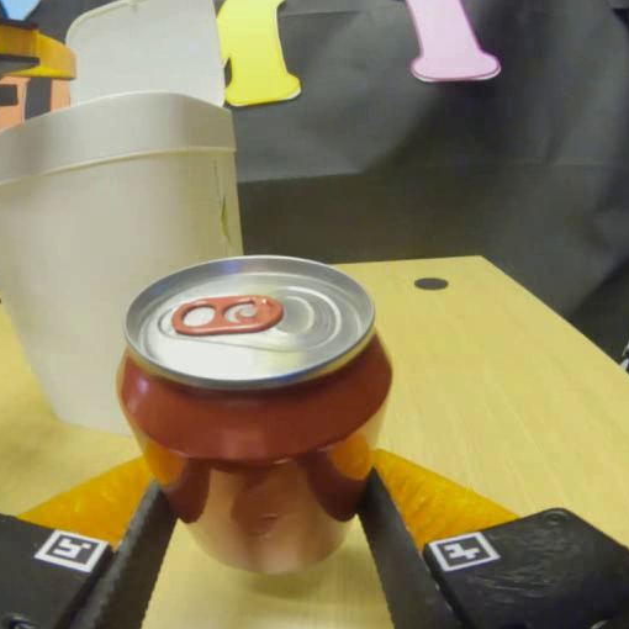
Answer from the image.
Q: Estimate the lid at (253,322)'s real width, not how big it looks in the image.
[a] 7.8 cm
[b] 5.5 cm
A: b
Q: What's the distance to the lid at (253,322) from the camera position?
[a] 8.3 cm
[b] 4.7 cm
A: a
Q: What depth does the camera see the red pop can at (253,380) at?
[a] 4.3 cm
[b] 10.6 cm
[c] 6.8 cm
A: c
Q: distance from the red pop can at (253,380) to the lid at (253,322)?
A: 1.8 cm.
